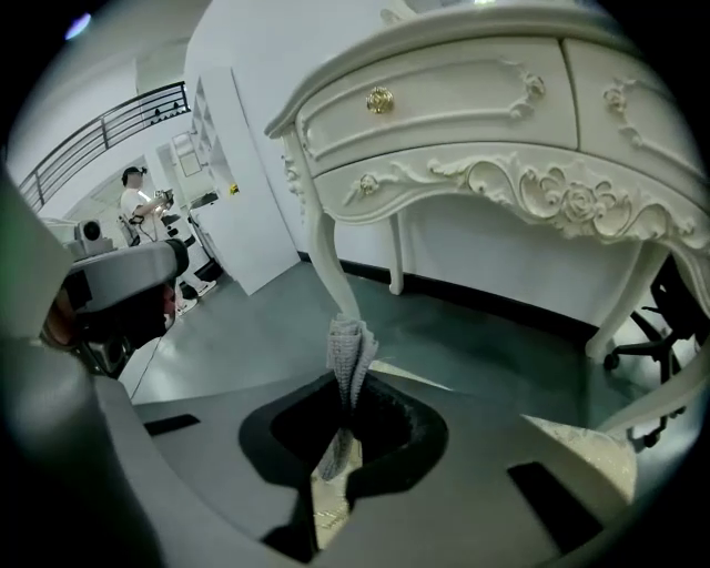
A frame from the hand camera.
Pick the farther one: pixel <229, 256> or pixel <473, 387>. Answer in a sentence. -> Pixel <229, 256> is further away.
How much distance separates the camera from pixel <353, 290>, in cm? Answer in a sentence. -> The camera is 98.9 cm from pixel <353, 290>.
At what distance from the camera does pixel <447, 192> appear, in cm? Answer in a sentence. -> It's roughly 16.7 cm from the lens.
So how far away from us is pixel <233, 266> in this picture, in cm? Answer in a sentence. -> The camera is 113.3 cm from pixel <233, 266>.
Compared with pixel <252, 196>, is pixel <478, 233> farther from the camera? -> No
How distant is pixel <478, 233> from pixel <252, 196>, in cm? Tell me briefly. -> About 145.6 cm.
